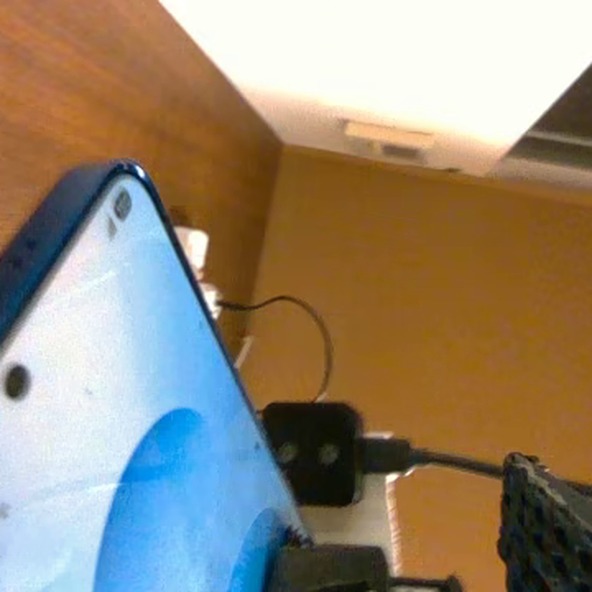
The phone at <56, 467> is positioned to the gripper's left.
In the camera picture, the vertical way to aim at the phone at <56, 467> is up.
The depth of the phone at <56, 467> is 5.8 centimetres.
